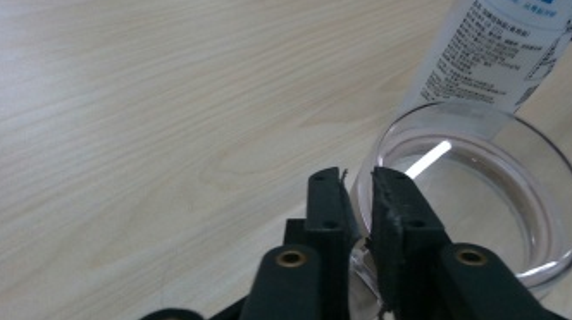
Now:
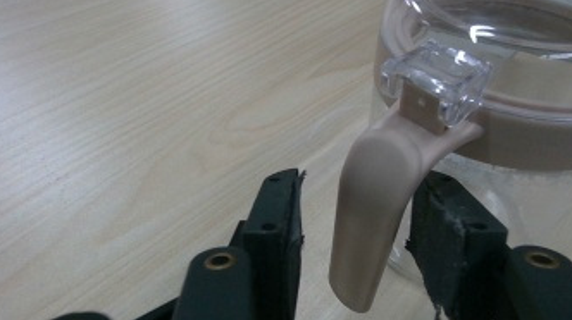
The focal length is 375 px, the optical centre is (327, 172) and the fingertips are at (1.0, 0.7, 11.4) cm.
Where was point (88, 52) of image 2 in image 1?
[96, 53]
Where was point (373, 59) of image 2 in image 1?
[362, 115]
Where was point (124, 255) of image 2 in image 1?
[112, 283]
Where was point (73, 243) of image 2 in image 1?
[67, 263]
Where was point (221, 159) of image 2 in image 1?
[208, 199]
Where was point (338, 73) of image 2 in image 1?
[328, 125]
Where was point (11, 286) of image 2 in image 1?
[8, 298]
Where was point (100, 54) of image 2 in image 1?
[108, 57]
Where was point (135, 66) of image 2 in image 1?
[141, 79]
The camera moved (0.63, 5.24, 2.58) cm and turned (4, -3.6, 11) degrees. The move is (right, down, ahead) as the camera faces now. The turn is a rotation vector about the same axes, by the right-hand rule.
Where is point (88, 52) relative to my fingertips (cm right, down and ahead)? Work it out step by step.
Match in image 1: (96, 53)
Lens distortion: small
With the camera's turn undone = (96, 53) rotated by (-4, 3.6, -11) degrees = (116, 126)
Disparity in y = 126 − 52 = 74 px
Pixels from centre = 126 − 172 = -46 px
Depth = (focal length × move down − pixels from centre × move ahead) / disparity = (375 × 5.24 − (-46) × 2.58) / 74 = (1965 − (-118.68)) / 74 = 2083.68 / 74 = 28.2 cm
Right of the camera ≈ -18.2 cm
Down from the camera ≈ -9.1 cm
Offset = (right, down, depth) − fingertips = (-18.2, -9.1, 28.2) − (1.0, 0.7, 11.4) = (-19.2, -9.8, 16.8) cm
Would the fingertips close on that exact spot? no
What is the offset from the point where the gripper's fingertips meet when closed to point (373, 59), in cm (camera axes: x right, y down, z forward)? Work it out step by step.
Match in image 1: (362, 115)
Lens distortion: small
With the camera's turn undone = (362, 115) rotated by (-4, 3.6, -11) degrees = (376, 133)
Disparity in y = 133 − 59 = 74 px
Pixels from centre = 133 − 172 = -39 px
Depth = (focal length × move down − pixels from centre × move ahead) / disparity = (375 × 5.24 − (-39) × 2.58) / 74 = (1965 − (-100.62)) / 74 = 2065.62 / 74 = 27.9 cm
Right of the camera = (x − centre x) × depth / focal length = (373 − 327) × 27.9 / 375 = 3.4 cm
Down from the camera = (y − centre y) × depth / focal length = (59 − 172) × 27.9 / 375 = -8.4 cm
Offset = (right, down, depth) − fingertips = (3.4, -8.4, 27.9) − (1.0, 0.7, 11.4) = (2.4, -9.1, 16.5) cm
Would the fingertips close on that exact spot? no
